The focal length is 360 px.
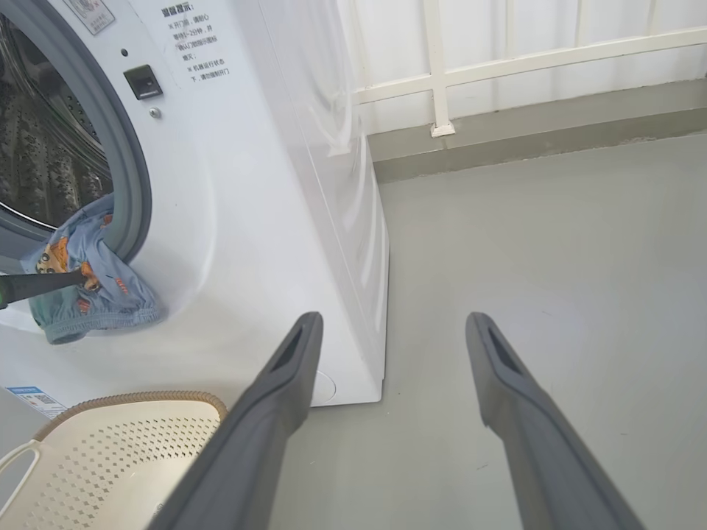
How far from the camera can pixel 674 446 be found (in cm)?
35.6

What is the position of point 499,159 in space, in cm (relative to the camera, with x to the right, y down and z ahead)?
(39.4, -28.6, 95.0)

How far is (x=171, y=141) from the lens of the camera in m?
0.289

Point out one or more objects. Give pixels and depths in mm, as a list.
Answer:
- washing machine (257,221): 307 mm

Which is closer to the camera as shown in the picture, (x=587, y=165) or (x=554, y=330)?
(x=554, y=330)

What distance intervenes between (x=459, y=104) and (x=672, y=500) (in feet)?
3.255

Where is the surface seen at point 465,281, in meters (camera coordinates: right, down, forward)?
(0.202, 0.030, 0.646)

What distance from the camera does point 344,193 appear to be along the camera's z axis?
41.1 cm

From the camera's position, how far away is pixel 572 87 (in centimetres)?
97.1

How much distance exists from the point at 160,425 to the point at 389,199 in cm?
69.5

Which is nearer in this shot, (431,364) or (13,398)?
(431,364)

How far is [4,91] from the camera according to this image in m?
0.534

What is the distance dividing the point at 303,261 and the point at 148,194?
0.145 metres

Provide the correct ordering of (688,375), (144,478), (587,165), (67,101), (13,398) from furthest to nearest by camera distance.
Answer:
(587,165), (13,398), (67,101), (144,478), (688,375)

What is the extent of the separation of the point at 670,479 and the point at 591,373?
0.137 m

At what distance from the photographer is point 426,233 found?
0.791 meters

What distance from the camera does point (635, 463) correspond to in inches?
14.02

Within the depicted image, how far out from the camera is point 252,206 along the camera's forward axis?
0.980ft
